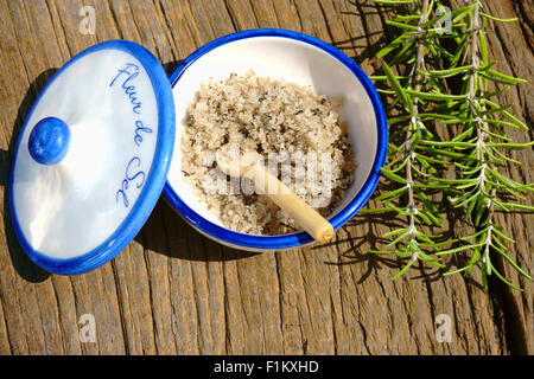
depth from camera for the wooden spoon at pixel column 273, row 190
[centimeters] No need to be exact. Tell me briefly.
Somewhere near 32 cm.
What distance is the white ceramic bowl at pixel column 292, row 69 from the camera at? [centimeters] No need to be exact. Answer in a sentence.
That's 36 cm.
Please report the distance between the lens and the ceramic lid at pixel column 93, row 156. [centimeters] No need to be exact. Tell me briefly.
31 cm.
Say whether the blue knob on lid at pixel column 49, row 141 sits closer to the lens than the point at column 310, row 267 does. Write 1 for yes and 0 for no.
1
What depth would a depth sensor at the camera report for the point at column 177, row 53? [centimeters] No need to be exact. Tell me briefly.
Close to 38 cm.
